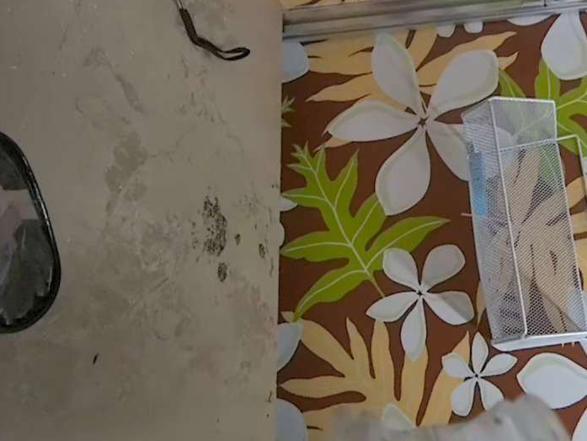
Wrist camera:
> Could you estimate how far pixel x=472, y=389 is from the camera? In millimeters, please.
687
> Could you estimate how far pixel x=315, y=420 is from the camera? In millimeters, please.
768
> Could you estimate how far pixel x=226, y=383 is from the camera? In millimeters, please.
621
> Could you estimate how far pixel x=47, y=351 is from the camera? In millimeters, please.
423
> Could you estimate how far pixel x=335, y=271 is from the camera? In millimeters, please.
805
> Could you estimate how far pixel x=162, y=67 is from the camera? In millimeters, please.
569
